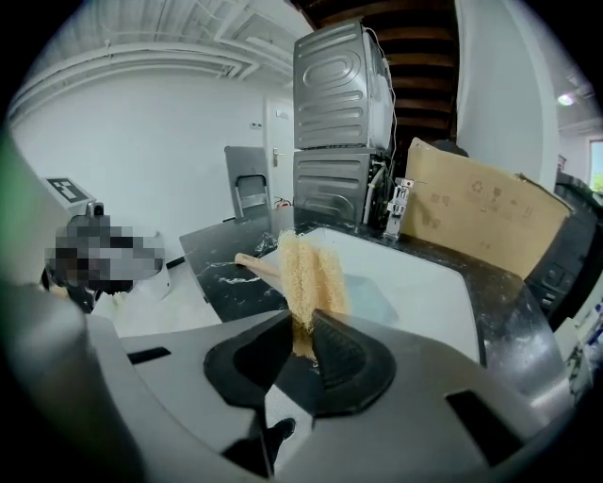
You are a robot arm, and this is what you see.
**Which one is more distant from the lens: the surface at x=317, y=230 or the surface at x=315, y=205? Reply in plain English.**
Of the surface at x=317, y=230 and the surface at x=315, y=205, the one farther from the camera is the surface at x=315, y=205.

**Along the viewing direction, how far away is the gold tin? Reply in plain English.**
No gold tin in view, so I can't say.

